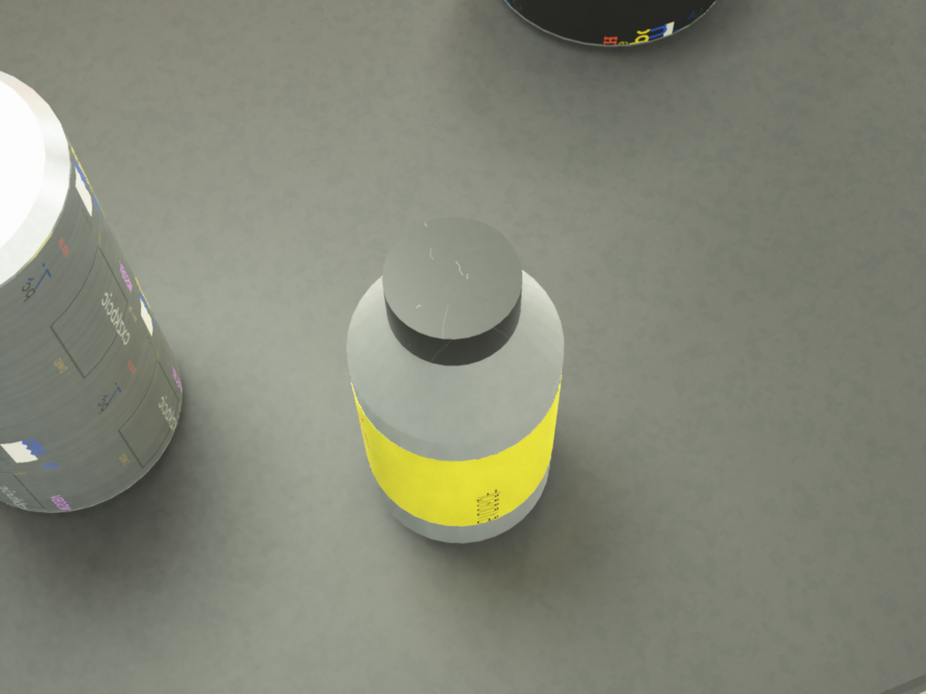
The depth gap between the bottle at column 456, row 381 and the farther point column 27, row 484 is 5.5 cm.
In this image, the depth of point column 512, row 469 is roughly 31.8 cm.
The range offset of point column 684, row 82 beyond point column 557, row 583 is 7.4 cm.
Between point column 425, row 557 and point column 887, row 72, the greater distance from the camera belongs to point column 887, row 72.
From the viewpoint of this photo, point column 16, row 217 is 26.4 cm away.
